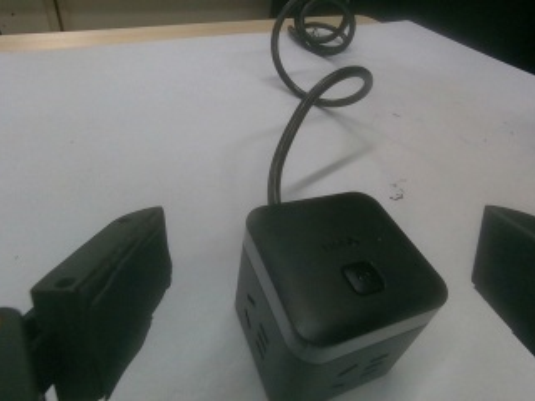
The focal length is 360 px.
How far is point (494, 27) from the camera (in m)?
0.70
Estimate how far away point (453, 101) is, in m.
0.40
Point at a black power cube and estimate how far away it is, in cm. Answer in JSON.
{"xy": [341, 288], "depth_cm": 11.5}
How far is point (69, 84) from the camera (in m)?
0.29
